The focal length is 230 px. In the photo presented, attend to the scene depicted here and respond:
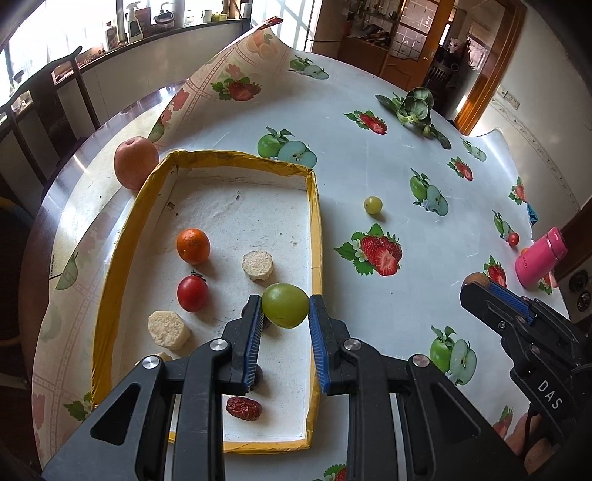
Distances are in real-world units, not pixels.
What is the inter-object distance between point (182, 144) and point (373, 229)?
31.5 cm

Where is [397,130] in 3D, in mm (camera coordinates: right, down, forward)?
(230, -230, 384)

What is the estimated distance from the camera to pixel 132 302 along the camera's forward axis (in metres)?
0.190

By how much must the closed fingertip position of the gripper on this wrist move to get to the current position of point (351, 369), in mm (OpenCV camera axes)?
(24, 10, -62)

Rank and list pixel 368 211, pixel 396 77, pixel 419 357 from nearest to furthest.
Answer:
1. pixel 419 357
2. pixel 368 211
3. pixel 396 77

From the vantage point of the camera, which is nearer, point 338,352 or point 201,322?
point 338,352

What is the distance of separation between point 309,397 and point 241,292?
12.1 centimetres

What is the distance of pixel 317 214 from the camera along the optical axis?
0.749 feet

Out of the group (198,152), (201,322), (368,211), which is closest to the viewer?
(201,322)

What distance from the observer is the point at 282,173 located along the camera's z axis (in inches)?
10.93

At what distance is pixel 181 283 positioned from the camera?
0.189 m

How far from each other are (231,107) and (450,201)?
0.434m

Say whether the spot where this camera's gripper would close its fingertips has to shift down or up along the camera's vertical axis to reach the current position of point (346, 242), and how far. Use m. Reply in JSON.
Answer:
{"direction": "up", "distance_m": 0.036}

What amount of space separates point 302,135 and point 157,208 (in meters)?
0.242

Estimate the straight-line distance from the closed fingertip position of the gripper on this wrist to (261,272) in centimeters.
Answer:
8.6

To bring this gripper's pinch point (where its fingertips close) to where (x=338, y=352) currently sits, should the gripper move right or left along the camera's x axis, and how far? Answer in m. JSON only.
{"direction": "right", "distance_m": 0.020}

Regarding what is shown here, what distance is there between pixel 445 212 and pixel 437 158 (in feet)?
0.488

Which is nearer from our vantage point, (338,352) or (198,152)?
(338,352)

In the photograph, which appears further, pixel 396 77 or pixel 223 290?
pixel 396 77

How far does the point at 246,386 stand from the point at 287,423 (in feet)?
0.470

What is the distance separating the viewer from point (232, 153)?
0.851 ft

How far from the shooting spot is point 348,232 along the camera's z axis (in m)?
0.276

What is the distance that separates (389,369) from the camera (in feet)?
0.219

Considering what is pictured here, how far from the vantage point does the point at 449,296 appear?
243 mm

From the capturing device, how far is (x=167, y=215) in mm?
248

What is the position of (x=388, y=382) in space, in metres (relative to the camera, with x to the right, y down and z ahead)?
(0.036, 0.048, 0.062)

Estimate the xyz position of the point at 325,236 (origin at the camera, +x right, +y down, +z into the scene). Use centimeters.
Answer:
(4.8, -0.8, 26.9)
